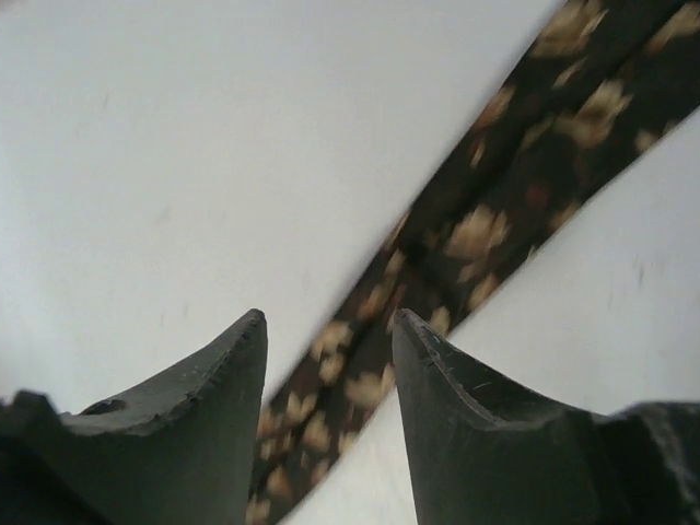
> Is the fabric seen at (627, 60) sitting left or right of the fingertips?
Right.
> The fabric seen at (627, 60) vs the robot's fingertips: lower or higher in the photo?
Higher.
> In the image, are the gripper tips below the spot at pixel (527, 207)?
Yes.
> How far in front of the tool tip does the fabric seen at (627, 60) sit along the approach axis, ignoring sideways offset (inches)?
5.1 inches.
